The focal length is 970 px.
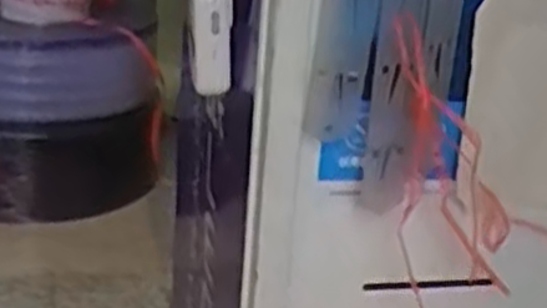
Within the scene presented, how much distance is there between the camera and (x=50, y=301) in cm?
162.2

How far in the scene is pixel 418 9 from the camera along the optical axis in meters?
0.51

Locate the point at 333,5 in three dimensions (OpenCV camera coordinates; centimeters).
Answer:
(3.1, -7.7, 50.2)

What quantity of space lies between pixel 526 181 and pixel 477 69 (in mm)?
81

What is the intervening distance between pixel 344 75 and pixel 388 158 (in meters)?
0.06

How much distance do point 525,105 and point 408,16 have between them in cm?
10.7

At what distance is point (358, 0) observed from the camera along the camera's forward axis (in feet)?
1.65

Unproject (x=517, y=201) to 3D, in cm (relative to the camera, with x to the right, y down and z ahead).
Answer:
(15.0, 2.9, 59.1)

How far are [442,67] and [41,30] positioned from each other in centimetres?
136.0

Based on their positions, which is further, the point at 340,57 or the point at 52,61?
the point at 52,61

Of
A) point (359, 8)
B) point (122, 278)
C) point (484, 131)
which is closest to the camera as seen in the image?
point (359, 8)

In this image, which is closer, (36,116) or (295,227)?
(295,227)

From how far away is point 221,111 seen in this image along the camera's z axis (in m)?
0.65

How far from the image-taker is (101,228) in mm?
1858

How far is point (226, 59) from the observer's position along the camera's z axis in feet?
1.93

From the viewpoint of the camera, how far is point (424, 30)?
20.56 inches

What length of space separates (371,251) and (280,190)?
0.08 metres

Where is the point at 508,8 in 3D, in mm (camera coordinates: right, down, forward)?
(132, -82, 541)

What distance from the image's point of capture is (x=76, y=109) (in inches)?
71.93

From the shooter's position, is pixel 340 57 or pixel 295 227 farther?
pixel 295 227

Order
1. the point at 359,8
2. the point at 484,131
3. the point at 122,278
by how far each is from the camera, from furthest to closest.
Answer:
1. the point at 122,278
2. the point at 484,131
3. the point at 359,8

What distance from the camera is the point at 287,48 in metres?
0.51

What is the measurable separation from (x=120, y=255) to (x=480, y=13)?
52.77 inches
